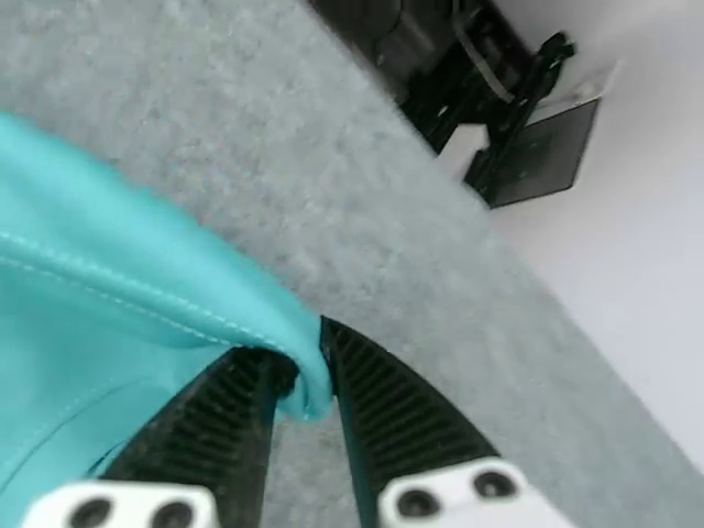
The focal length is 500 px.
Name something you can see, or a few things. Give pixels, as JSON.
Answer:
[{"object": "teal shirt", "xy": [99, 319]}]

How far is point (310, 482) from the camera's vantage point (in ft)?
0.75

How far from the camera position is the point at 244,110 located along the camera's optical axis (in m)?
0.23

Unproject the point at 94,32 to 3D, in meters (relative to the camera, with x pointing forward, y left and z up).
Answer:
(0.205, 0.103, 0.092)

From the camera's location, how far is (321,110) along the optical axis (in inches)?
10.13

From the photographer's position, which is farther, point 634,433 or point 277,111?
point 634,433

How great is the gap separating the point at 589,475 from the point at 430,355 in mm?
155

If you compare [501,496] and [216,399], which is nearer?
[501,496]

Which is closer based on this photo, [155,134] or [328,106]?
[155,134]

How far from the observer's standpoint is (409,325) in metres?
0.27

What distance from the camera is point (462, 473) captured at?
79 millimetres

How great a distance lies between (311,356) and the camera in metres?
0.12

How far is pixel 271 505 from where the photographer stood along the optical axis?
216 millimetres

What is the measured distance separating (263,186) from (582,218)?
634mm

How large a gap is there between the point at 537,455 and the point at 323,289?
17.7cm

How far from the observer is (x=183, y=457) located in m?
0.09

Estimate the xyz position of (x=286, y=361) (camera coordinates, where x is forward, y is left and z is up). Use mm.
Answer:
(123, 15, -26)

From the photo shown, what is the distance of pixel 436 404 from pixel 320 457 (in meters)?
0.15
